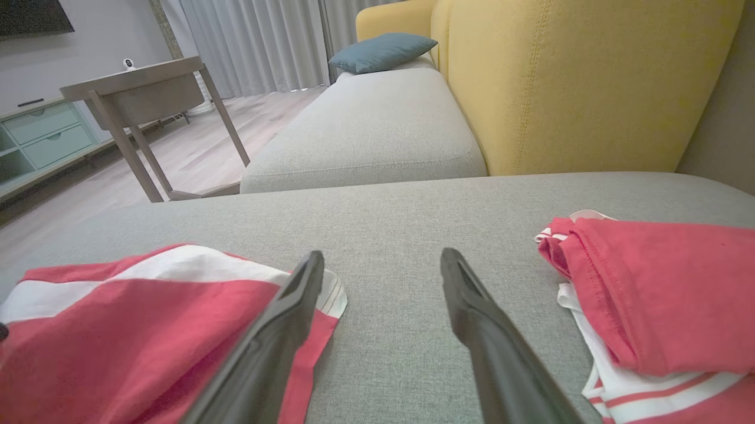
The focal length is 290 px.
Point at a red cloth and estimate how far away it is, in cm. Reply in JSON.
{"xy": [662, 275], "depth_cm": 18.0}
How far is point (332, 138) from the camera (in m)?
0.678
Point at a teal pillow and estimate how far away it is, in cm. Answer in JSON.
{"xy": [384, 52], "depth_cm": 149.0}
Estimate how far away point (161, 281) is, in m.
0.181
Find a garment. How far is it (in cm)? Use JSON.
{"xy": [127, 325], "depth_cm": 16.5}
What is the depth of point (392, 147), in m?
0.618
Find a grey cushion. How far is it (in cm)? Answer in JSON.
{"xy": [394, 377], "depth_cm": 19.5}
